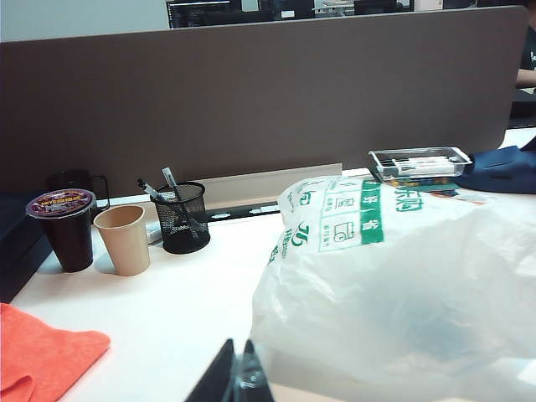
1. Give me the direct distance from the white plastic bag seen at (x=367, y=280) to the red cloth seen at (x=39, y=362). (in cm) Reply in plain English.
38.2 centimetres or so.
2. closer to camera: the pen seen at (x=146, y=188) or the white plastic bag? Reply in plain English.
Going with the white plastic bag.
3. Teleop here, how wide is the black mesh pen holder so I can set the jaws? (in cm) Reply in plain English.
Close to 7.6 centimetres.
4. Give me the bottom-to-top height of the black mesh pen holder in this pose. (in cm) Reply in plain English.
It stands 9.4 centimetres high.
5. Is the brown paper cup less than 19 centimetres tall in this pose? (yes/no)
Yes
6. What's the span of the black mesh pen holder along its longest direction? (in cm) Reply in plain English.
About 12.3 centimetres, I think.
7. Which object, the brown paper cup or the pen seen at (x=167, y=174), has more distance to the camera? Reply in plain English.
Looks like the pen.
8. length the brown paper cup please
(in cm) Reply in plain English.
It comes to about 11.0 centimetres.
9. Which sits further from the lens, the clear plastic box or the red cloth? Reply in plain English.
That's the clear plastic box.
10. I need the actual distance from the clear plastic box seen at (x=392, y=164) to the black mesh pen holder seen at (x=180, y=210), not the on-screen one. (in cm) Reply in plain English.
approx 42.6 centimetres
